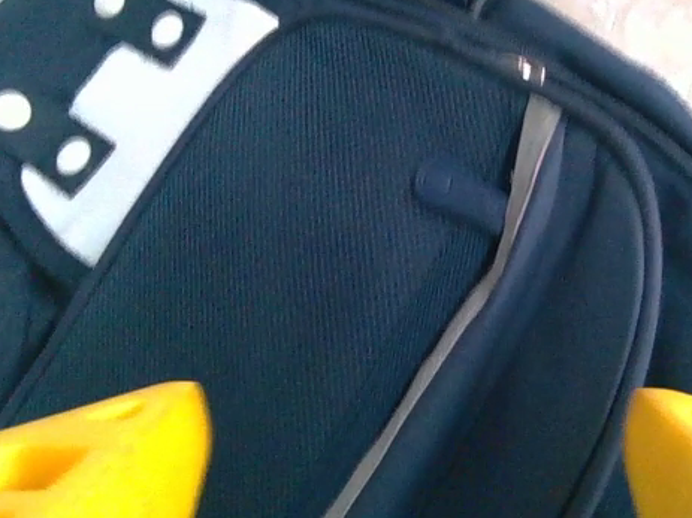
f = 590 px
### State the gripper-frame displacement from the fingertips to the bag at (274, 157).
Left 4.5 cm, then up 0.4 cm, then forward 10.2 cm

